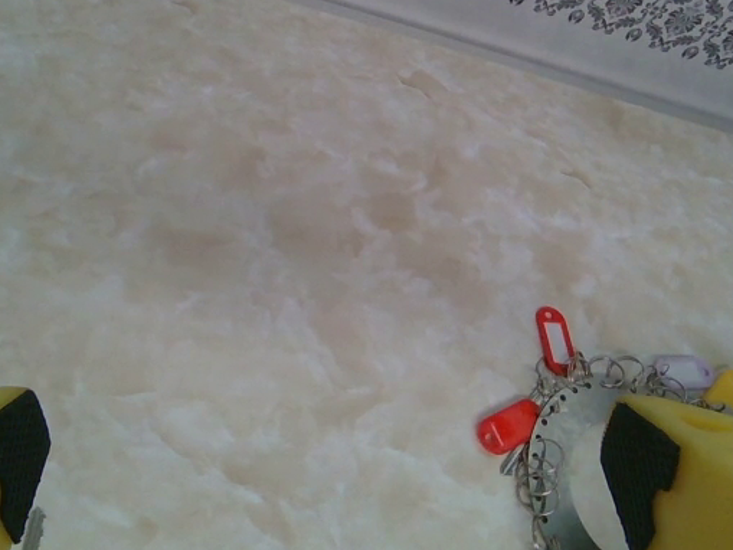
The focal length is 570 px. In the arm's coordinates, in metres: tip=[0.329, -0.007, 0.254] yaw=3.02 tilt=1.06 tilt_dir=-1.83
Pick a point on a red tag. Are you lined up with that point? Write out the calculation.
Red tag: at (550, 323)
Spot straight below the gripper: (209, 534)
Error right in the picture ~ 0.220 m
Error up in the picture ~ 0.134 m
Picture right, in the arm's axes = (cos(yaw), sin(yaw)) = (cos(3.02), sin(3.02)) = (-0.993, 0.121)
Picture up, in the arm's axes = (-sin(yaw), cos(yaw)) = (-0.121, -0.993)
Move = error right * picture right + error up * picture up = 0.220 * (-0.993, 0.121) + 0.134 * (-0.121, -0.993) = (-0.235, -0.106) m
New position = tip + move = (0.329, -0.007) + (-0.235, -0.106) = (0.094, -0.113) m
Length of the move = sqrt((-0.235)**2 + (-0.106)**2) = 0.258 m
Lined up (within 0.02 m)? 0.258 >= 0.02, so no
